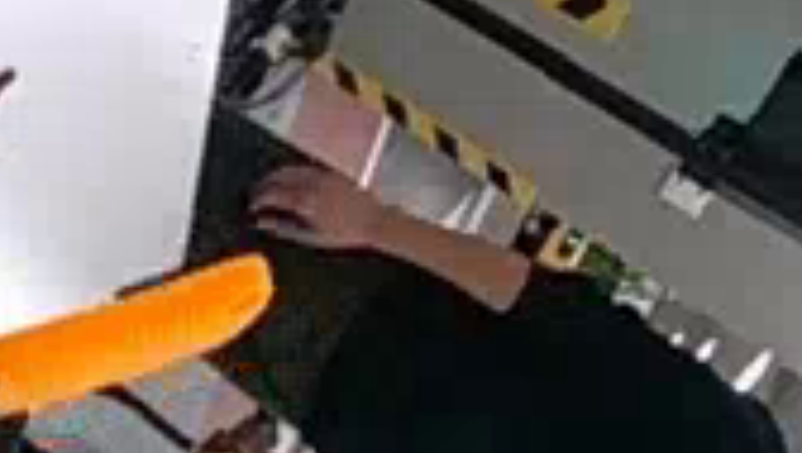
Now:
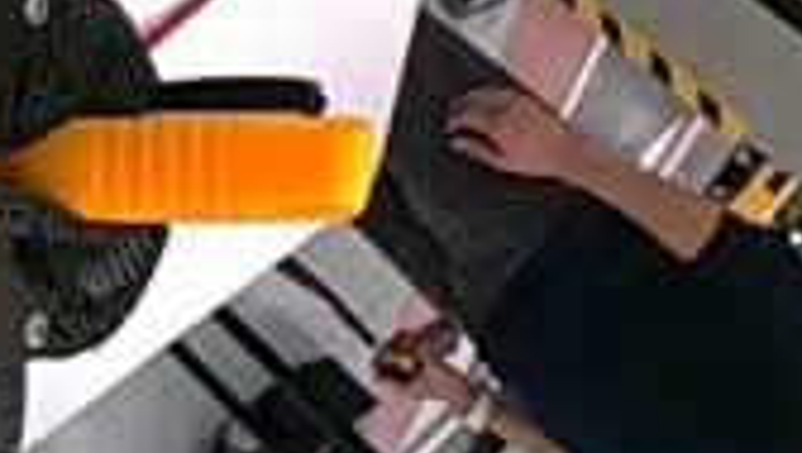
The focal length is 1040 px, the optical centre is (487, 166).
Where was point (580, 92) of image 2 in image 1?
[371, 174]
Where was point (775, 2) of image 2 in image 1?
[551, 66]
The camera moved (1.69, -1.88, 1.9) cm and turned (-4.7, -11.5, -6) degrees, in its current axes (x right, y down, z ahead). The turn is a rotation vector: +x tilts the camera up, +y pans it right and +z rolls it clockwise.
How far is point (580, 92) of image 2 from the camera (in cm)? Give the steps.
Same point in image 1: (371, 174)
Lens distortion: small
Corrected for the turn = (371, 174) rotated by (4.7, 11.5, 6) degrees = (584, 87)
Shift in y = 87 - 92 = -5 px, too small to triangulate
Depth by eye ~ 493.0 cm
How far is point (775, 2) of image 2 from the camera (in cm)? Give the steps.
Same point in image 1: (551, 66)
Lens distortion: small
Corrected for the turn = (551, 66) rotated by (4.7, 11.5, 6) degrees = (783, -7)
Shift in y = -7 - 2 = -9 px, too small to triangulate
Depth by eye ~ 177.1 cm
